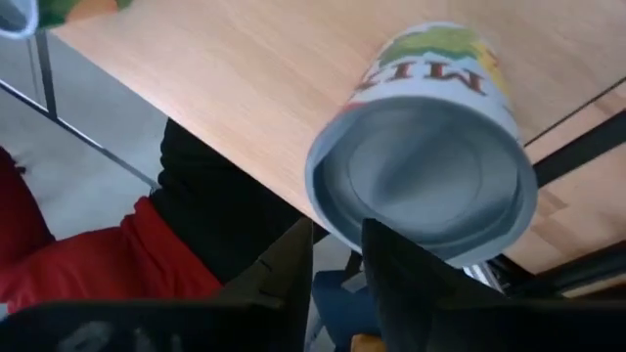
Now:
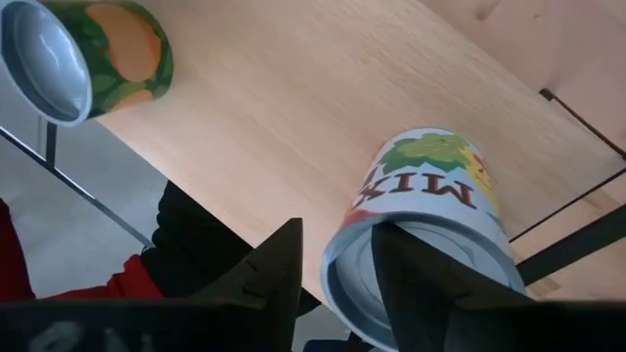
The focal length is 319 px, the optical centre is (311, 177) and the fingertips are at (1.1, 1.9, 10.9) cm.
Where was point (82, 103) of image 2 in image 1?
[26, 6]
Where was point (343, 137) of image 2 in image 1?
[337, 39]
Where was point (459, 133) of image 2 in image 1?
[471, 27]
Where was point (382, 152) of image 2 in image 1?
[381, 50]
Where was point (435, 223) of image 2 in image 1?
[437, 109]
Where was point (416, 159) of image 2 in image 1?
[418, 49]
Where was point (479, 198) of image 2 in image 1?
[491, 89]
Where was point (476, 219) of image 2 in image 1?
[486, 105]
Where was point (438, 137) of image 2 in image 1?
[446, 29]
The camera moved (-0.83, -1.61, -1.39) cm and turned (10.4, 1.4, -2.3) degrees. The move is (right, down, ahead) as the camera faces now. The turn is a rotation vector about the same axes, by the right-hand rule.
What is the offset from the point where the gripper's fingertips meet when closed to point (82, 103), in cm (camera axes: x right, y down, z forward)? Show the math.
Same point in image 1: (26, 6)
Lens distortion: small
With the camera's turn undone = (26, 6) rotated by (-10.4, -1.4, 2.3) degrees = (41, 61)
Shift in y = 61 − 103 = -42 px
Pixels from centre = 61 − 177 = -116 px
Depth = (focal length × move down − pixels from centre × move ahead) ÷ shift = (319 × (-1.61) − (-116) × (-1.39)) ÷ (-42) = (-513.59 − 161.24) ÷ (-42) = -674.83 ÷ (-42) = 16.1 cm
Right of the camera ≈ -11.7 cm
Down from the camera ≈ -3.8 cm
Offset = (right, down, depth) − fingertips = (-11.7, -3.8, 16.1) − (1.1, 1.9, 10.9) = (-12.8, -5.7, 5.2) cm
If I closed now, would that point be between the fingertips? no
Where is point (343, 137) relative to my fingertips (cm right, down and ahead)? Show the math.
Same point in image 1: (337, 39)
Lens distortion: small
With the camera's turn undone = (337, 39) rotated by (-10.4, -1.4, 2.3) degrees = (332, 104)
Shift in y = 104 − 137 = -33 px
Pixels from centre = 104 − 177 = -73 px
Depth = (focal length × move down − pixels from centre × move ahead) ÷ shift = (319 × (-1.61) − (-73) × (-1.39)) ÷ (-33) = (-513.59 − 101.47) ÷ (-33) = -615.06 ÷ (-33) = 18.6 cm
Right of the camera = (x − centre x) × depth ÷ focal length = (343 − 311) × 18.6 ÷ 319 = 1.9 cm
Down from the camera = (y − centre y) × depth ÷ focal length = (137 − 177) × 18.6 ÷ 319 = -2.3 cm
Offset = (right, down, depth) − fingertips = (1.9, -2.3, 18.6) − (1.1, 1.9, 10.9) = (0.8, -4.2, 7.7) cm
If I closed now, would that point be between the fingertips? no
